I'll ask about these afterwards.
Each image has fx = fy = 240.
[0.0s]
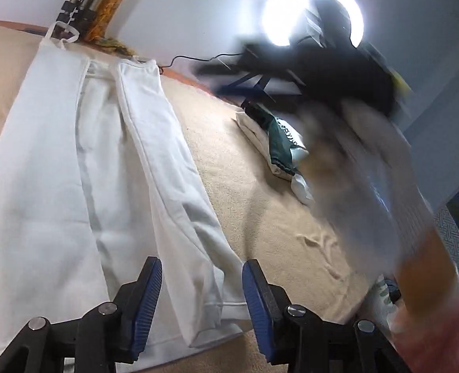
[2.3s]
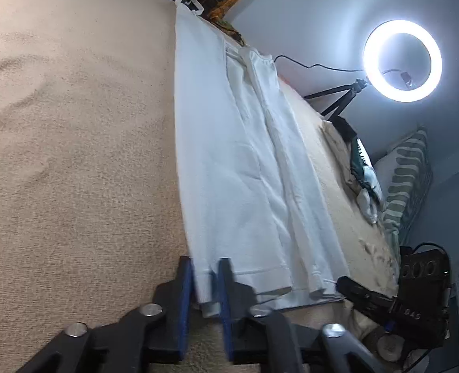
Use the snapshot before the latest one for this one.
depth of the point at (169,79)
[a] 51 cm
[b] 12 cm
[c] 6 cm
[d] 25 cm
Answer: a
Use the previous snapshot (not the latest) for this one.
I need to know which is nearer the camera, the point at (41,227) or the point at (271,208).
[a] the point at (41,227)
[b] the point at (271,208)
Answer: a
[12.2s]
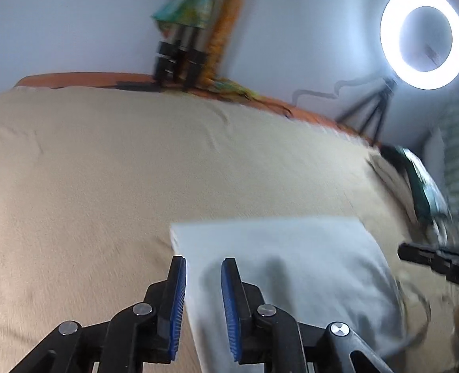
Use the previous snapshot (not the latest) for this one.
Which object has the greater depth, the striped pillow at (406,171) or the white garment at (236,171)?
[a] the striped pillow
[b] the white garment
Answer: a
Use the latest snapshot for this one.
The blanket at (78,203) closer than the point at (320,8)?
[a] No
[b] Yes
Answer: b
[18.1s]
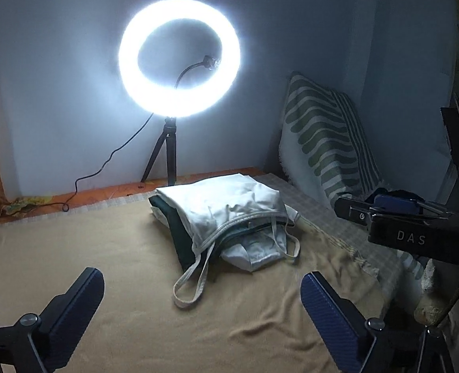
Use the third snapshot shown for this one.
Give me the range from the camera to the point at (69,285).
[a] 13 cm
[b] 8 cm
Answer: a
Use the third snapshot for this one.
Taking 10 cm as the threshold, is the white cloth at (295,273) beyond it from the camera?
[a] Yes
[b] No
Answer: a
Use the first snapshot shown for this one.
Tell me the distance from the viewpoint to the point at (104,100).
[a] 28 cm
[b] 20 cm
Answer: a
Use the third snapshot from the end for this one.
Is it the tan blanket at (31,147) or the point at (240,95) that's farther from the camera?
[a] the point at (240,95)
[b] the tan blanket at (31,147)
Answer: a
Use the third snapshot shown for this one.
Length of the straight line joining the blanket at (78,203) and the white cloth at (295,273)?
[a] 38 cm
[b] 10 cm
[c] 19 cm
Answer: c
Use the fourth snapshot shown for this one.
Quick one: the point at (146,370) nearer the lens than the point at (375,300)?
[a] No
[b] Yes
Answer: b
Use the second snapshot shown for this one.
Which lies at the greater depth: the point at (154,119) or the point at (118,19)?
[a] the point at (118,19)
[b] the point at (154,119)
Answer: a
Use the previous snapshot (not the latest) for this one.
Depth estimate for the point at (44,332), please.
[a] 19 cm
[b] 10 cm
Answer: b
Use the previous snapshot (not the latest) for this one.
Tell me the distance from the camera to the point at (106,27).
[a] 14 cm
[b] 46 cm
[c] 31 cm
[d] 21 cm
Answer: c
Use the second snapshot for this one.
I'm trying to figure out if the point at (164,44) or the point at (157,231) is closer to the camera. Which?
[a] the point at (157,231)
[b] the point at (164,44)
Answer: a
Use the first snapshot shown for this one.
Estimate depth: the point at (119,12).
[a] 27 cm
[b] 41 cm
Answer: b
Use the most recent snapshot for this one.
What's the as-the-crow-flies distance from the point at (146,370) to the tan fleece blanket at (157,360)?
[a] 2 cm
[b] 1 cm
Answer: a
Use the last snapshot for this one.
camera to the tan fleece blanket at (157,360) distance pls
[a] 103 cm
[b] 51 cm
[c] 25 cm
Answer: c
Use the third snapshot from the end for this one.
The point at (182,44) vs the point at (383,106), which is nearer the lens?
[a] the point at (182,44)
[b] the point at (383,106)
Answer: a
